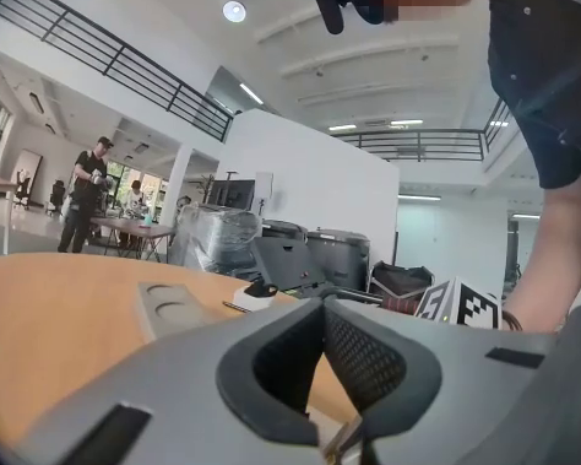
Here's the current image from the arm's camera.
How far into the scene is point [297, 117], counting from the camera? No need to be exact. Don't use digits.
twenty-two feet

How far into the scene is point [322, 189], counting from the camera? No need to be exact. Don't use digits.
ten feet

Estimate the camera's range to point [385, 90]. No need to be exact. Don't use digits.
fifteen feet

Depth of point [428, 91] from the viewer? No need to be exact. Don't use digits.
thirteen feet

